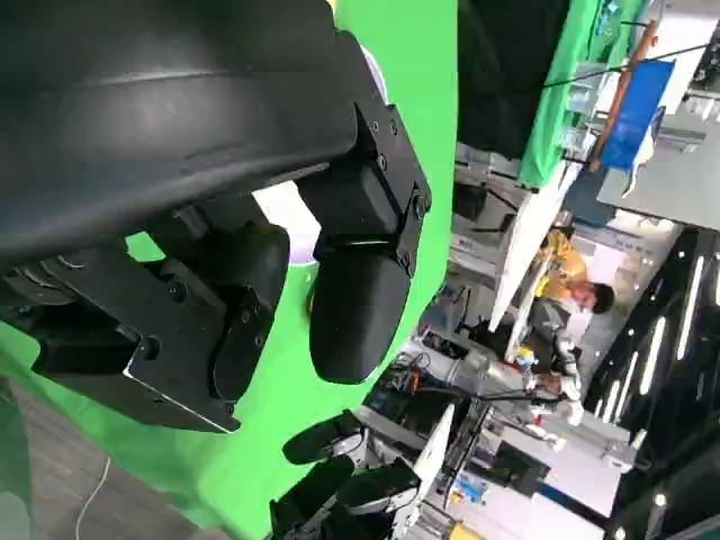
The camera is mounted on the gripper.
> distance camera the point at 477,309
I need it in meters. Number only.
3.67
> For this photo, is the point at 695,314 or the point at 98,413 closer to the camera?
point at 98,413
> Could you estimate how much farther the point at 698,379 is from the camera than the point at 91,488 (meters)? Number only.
2.05
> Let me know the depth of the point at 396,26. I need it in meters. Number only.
0.45
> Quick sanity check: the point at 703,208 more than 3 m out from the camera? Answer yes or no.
no
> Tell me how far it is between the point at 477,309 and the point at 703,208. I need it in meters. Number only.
2.48
